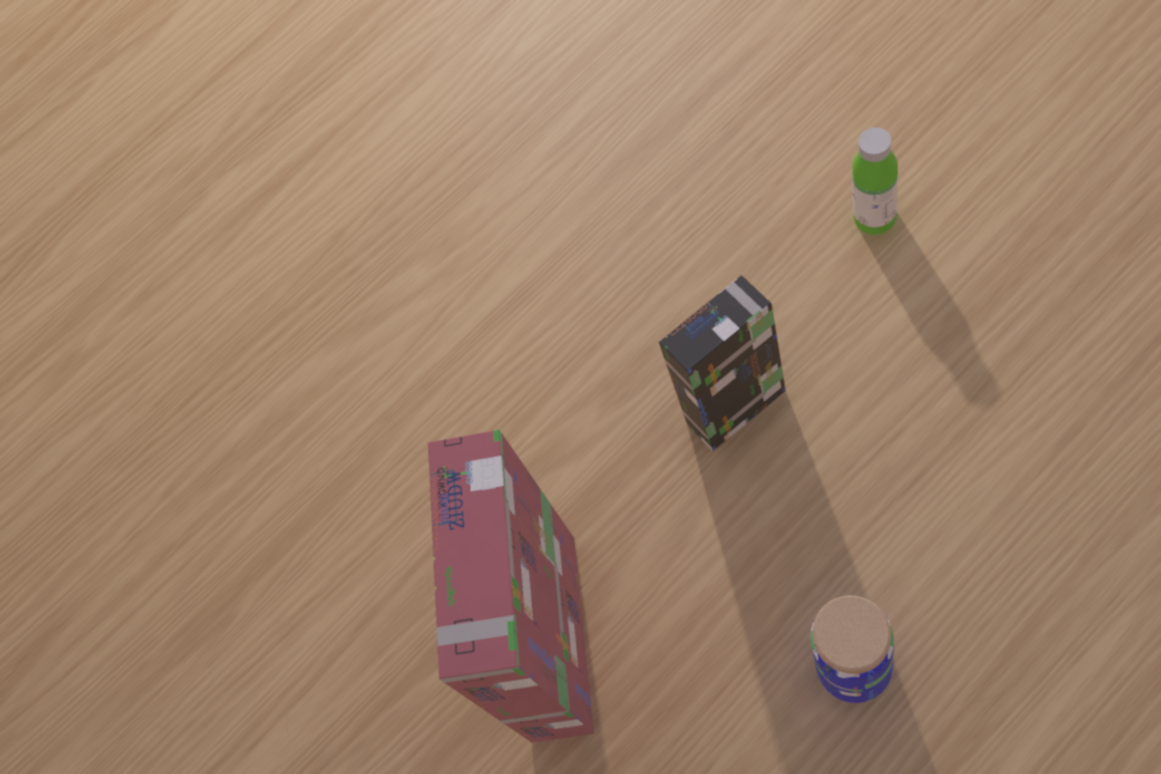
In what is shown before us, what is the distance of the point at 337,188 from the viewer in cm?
147.4

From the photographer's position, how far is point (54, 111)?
162.7 centimetres

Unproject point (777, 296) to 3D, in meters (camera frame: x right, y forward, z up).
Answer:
(0.202, 1.292, 0.093)

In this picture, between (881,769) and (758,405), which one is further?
(758,405)

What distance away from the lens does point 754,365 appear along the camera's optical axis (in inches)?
45.39

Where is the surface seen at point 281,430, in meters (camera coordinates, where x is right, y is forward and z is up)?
(-0.320, 1.351, -0.046)

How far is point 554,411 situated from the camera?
1.291m

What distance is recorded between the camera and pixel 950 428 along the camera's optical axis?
3.918 ft

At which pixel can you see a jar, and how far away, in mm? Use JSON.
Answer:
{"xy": [853, 649], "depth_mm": 1005}

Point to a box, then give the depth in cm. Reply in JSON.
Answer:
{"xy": [506, 591], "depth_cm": 92.7}

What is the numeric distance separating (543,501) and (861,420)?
0.329 meters

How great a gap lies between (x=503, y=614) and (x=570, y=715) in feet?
0.616

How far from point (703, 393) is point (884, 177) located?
0.950 feet

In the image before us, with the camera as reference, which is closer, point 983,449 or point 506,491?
point 506,491

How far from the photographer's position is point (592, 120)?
1436 mm

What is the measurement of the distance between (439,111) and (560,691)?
0.750 metres

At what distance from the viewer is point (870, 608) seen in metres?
1.015

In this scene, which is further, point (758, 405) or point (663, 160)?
point (663, 160)

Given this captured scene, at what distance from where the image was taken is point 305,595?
4.143ft
